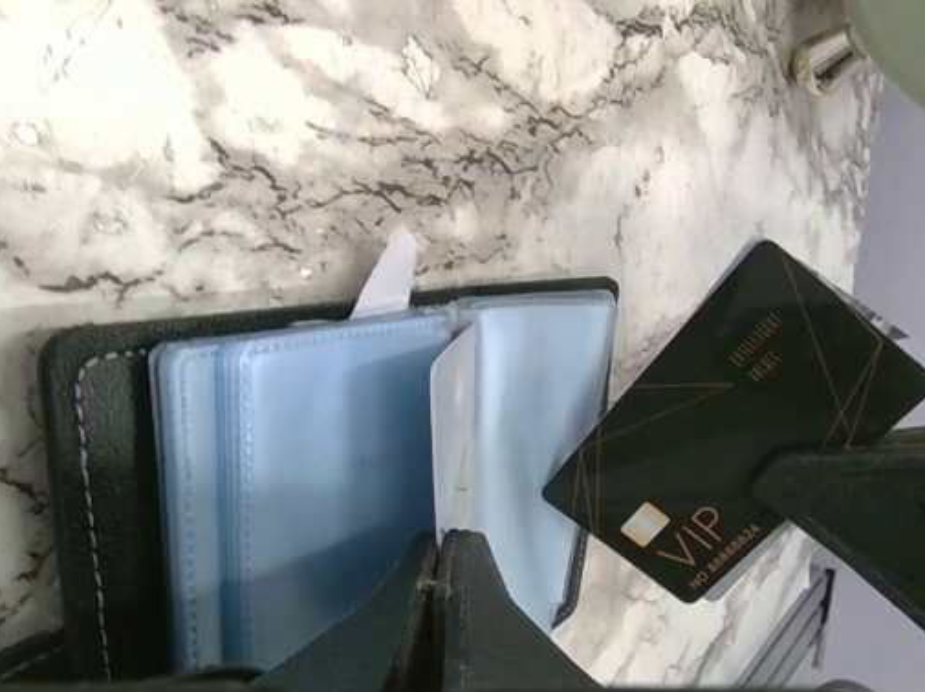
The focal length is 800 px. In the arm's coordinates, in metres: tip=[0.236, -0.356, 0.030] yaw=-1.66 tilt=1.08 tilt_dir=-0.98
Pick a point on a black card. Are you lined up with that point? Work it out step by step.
Black card: pixel (779, 376)
Going straight down, the gripper lands at: (357, 523)
Offset right in the image ≈ 0.087 m
Offset up in the image ≈ 0.022 m
Image right, in the arm's axes = (cos(yaw), sin(yaw)) = (cos(-1.66), sin(-1.66)) = (-0.089, -0.996)
Image up, in the arm's axes = (-sin(yaw), cos(yaw)) = (0.996, -0.089)
Move = offset right * image right + offset up * image up = 0.087 * (-0.089, -0.996) + 0.022 * (0.996, -0.089) = (0.014, -0.089) m
Goal = tip + move = (0.236, -0.356) + (0.014, -0.089) = (0.250, -0.445) m
Distance to move = sqrt(0.014^2 + (-0.089)^2) = 0.090 m
Lined up (within 0.02 m)? 0.090 >= 0.02, so no
